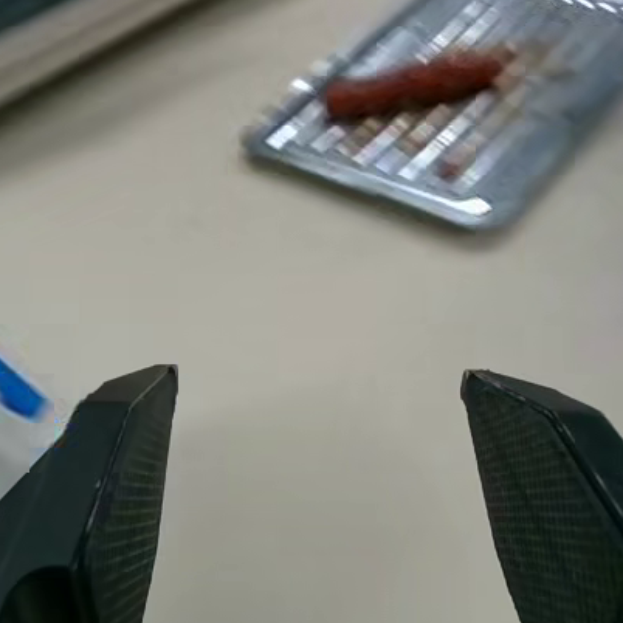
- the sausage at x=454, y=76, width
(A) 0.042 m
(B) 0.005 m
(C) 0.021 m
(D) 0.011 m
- (C)
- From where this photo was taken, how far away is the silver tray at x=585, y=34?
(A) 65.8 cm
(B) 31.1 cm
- (B)
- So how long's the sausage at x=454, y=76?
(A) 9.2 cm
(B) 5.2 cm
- (A)
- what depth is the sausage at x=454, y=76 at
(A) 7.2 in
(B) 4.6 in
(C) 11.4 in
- (C)
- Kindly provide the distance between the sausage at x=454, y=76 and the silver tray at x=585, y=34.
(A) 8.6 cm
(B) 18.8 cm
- (A)
